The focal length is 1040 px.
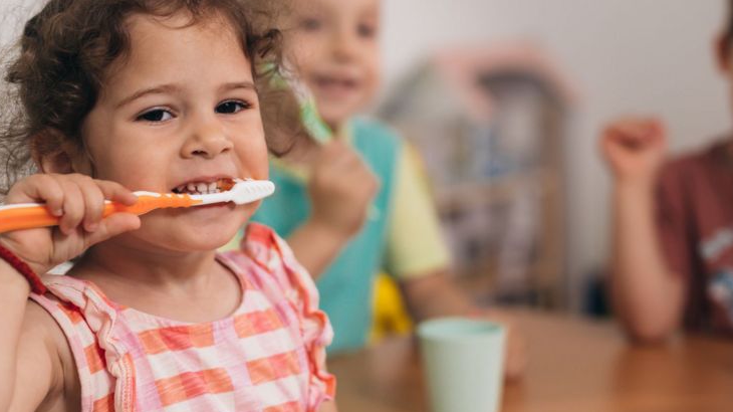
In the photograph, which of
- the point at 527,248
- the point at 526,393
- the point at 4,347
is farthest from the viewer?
the point at 527,248

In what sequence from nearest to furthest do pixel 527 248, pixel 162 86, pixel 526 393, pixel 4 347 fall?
pixel 4 347, pixel 162 86, pixel 526 393, pixel 527 248

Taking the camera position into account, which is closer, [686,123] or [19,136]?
[19,136]

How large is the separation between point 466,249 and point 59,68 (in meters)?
2.25

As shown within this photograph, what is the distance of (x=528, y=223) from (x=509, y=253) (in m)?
0.14

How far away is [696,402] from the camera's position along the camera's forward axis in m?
1.01

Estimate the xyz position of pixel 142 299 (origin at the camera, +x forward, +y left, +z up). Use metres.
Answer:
(0.71, 0.15, -0.06)

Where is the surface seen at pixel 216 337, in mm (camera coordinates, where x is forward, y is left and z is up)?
(730, 105, -92)

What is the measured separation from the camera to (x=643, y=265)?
139 centimetres

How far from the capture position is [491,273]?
2.96 meters

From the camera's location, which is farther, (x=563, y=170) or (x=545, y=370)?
(x=563, y=170)

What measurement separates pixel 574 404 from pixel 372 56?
55cm

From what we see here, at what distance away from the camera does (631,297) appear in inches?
51.1

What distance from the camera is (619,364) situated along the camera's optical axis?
116 centimetres

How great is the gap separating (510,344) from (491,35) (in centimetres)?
216

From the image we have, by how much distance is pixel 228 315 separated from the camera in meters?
0.76

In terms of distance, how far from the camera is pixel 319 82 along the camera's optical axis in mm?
1326

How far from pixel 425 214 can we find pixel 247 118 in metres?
0.78

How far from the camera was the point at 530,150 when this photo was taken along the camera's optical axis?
3.15 meters

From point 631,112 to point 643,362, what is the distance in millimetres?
2395

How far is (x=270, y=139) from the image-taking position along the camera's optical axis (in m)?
0.86

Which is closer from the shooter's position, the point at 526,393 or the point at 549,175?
the point at 526,393

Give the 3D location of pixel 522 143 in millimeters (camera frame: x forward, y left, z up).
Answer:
(3102, -460, 185)
